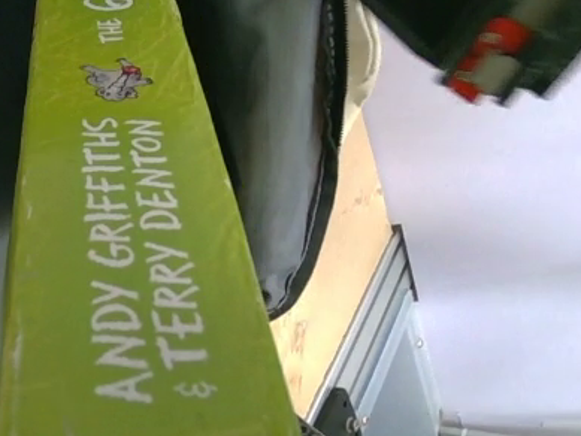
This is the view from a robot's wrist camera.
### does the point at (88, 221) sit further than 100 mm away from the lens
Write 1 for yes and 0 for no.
0

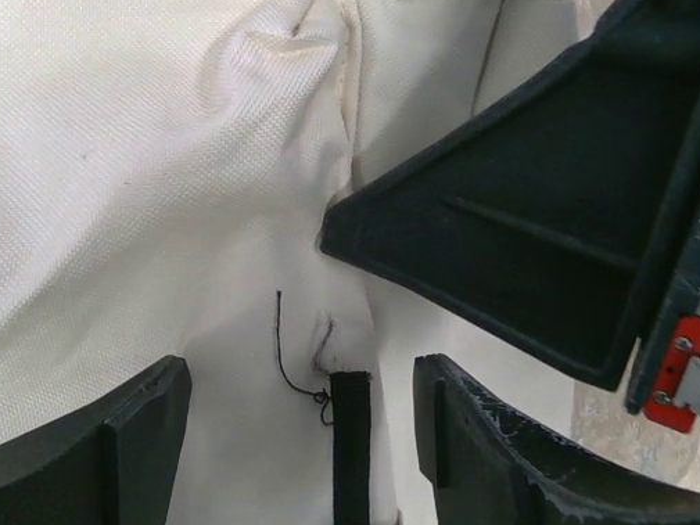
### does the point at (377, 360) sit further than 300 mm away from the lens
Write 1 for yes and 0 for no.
0

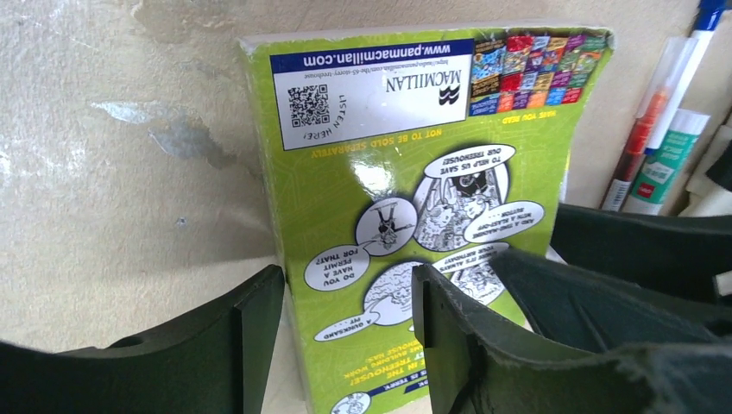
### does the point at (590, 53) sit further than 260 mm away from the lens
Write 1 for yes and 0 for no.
0

